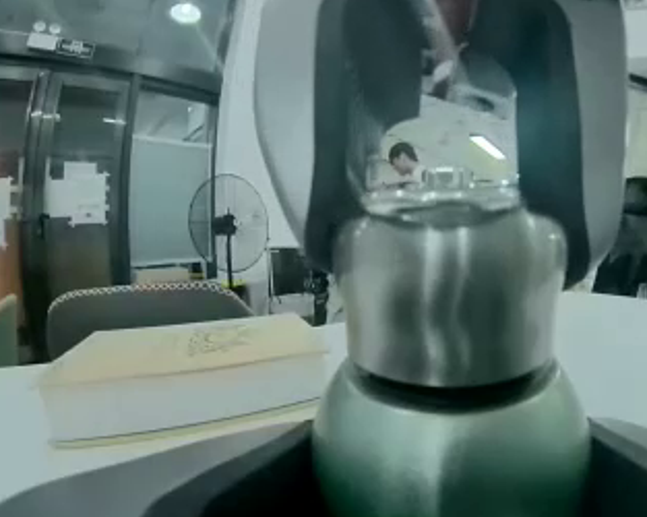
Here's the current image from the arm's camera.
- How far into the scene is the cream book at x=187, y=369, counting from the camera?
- 0.210 metres
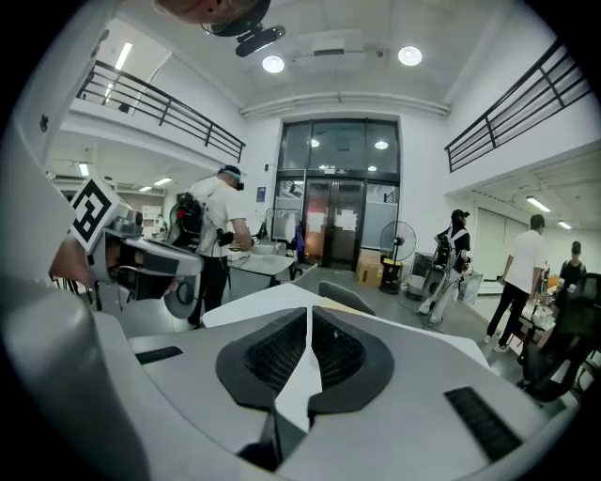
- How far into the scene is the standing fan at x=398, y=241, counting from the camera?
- 2.507 metres
